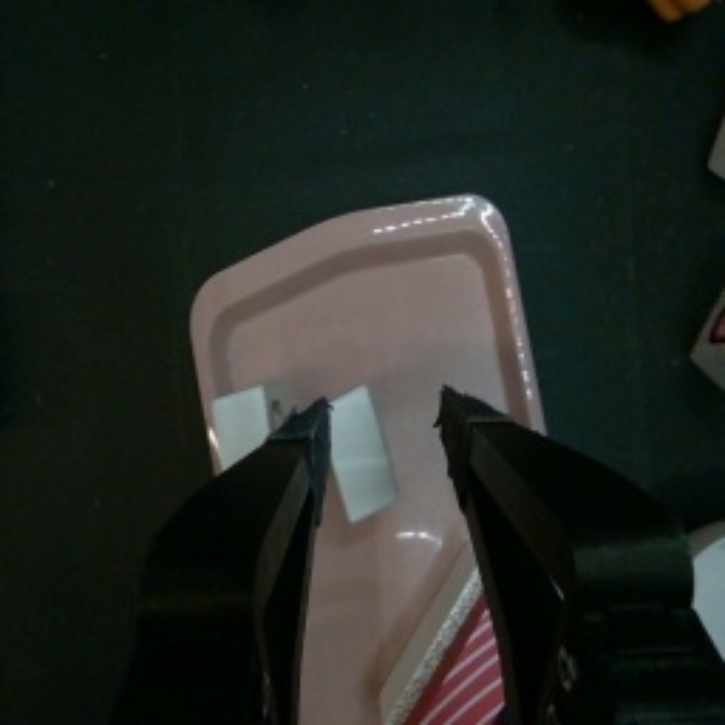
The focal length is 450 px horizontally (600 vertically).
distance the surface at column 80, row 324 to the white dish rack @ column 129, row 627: Not in view.
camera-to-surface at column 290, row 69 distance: 22.2 centimetres.
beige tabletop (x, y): No beige tabletop in view.
